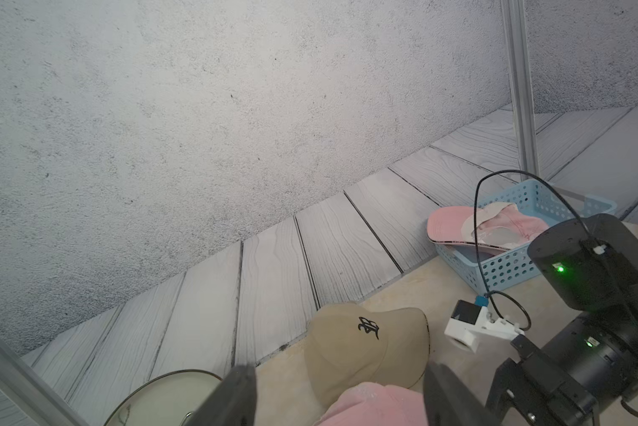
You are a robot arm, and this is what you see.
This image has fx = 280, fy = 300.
lateral correction for the tan cap	right
fingertips to the tan cap along approach axis	26 centimeters
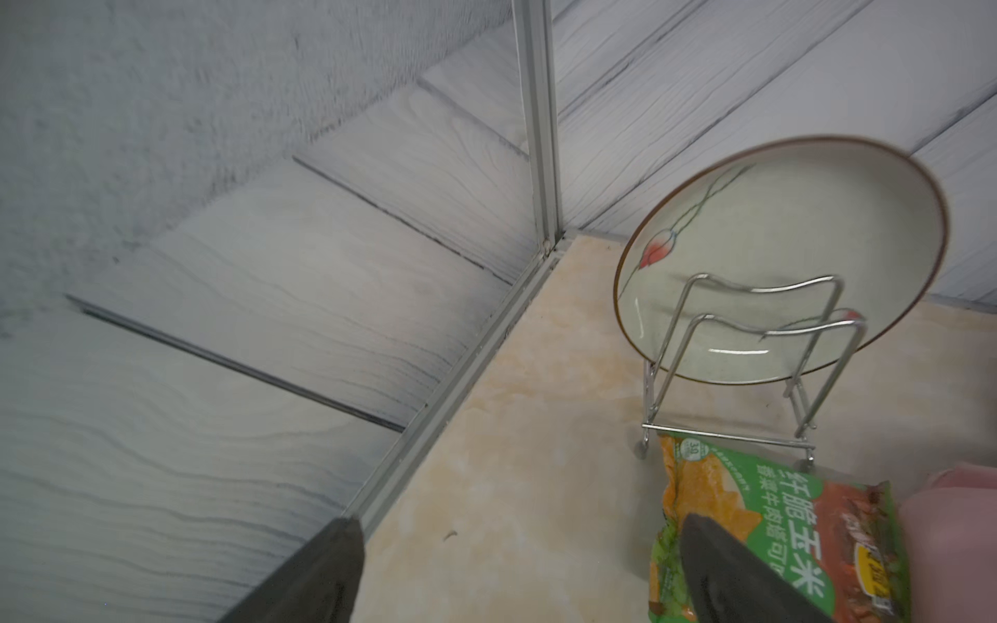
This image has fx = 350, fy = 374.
lateral correction for the green snack packet	right
fingertips to the green snack packet along approach axis	7 centimeters
